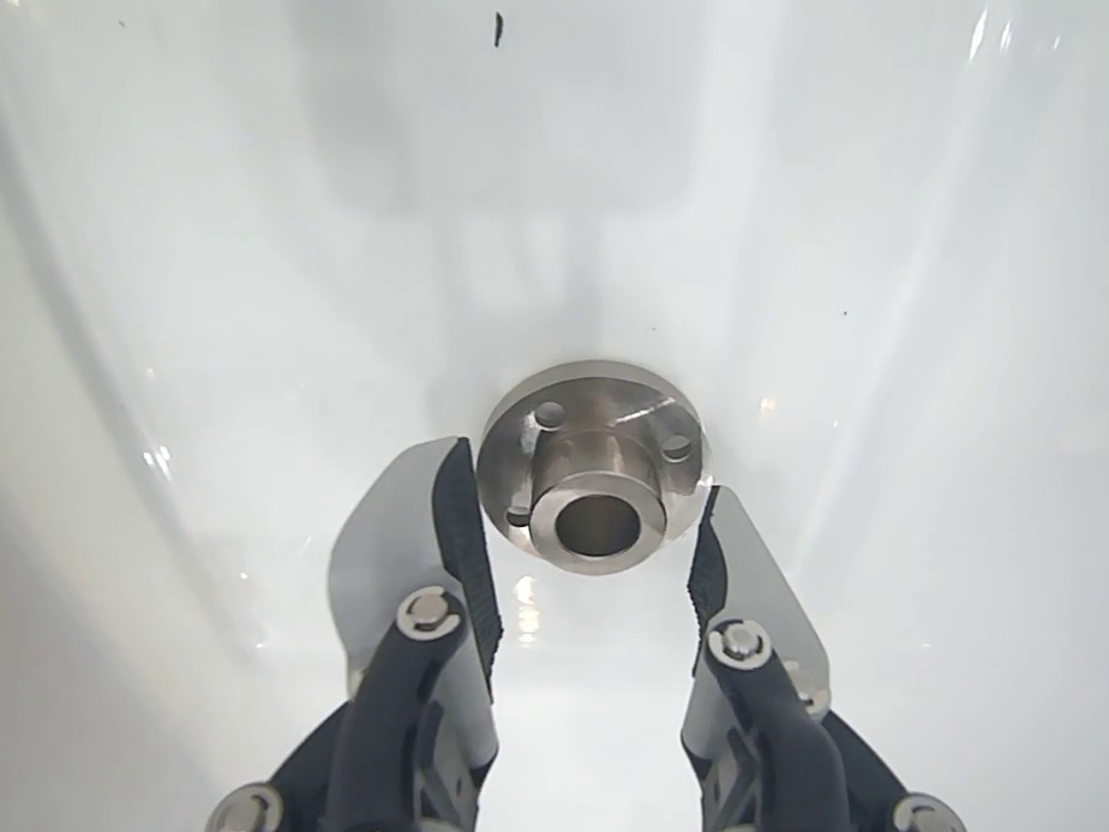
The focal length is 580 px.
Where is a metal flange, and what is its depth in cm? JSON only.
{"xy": [589, 466], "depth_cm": 11.8}
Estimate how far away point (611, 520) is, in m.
0.127
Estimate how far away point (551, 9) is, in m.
0.088
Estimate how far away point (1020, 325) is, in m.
0.124
